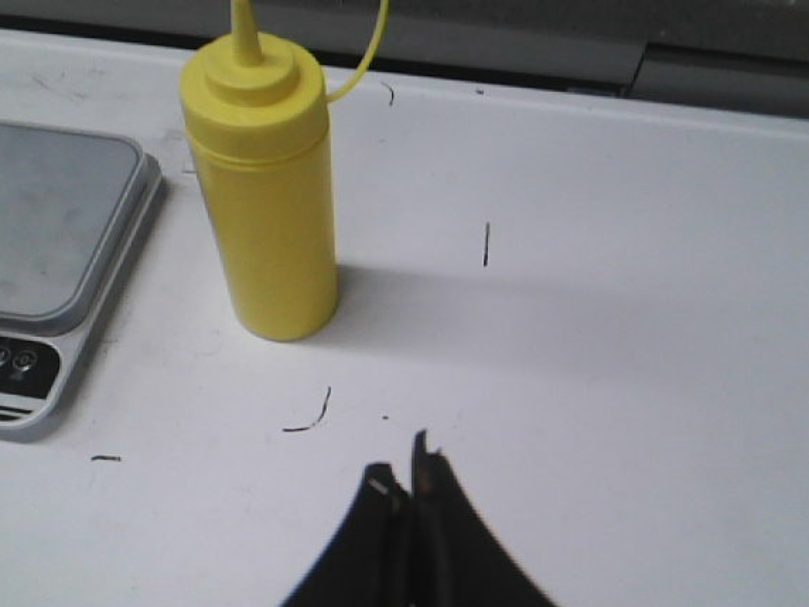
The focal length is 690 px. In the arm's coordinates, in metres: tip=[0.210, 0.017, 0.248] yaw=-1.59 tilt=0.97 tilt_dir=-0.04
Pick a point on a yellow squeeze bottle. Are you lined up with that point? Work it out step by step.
Yellow squeeze bottle: pixel (253, 99)
Going straight down, the gripper lands: below the picture
Gap right in the picture ≈ -0.059 m
Gap up in the picture ≈ 0.193 m
Picture right, in the arm's axes = (cos(yaw), sin(yaw)) = (cos(-1.59), sin(-1.59)) = (-0.019, -1.000)
Picture up, in the arm's axes = (-sin(yaw), cos(yaw)) = (1.000, -0.019)
Move = gap right × picture right + gap up × picture up = -0.059 × (-0.019, -1.000) + 0.193 × (1.000, -0.019) = (0.194, 0.055) m
New position = tip + move = (0.210, 0.017) + (0.194, 0.055) = (0.404, 0.072) m
Length of the move = √(0.194² + 0.055²) = 0.202 m
Lined up (within 0.02 m)? 0.202 ≥ 0.02, so no
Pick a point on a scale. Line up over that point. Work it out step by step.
Scale: pixel (50, 205)
Going straight down, the gripper lands: below the picture
Gap right in the picture ≈ -0.205 m
Gap up in the picture ≈ 0.254 m
Picture right, in the arm's axes = (cos(yaw), sin(yaw)) = (cos(-1.59), sin(-1.59)) = (-0.019, -1.000)
Picture up, in the arm's axes = (-sin(yaw), cos(yaw)) = (1.000, -0.019)
Move = gap right × picture right + gap up × picture up = -0.205 × (-0.019, -1.000) + 0.254 × (1.000, -0.019) = (0.258, 0.200) m
New position = tip + move = (0.210, 0.017) + (0.258, 0.200) = (0.468, 0.217) m
Length of the move = √(0.258² + 0.200²) = 0.326 m
Lined up already (within 0.02 m)? 0.326 ≥ 0.02, so no
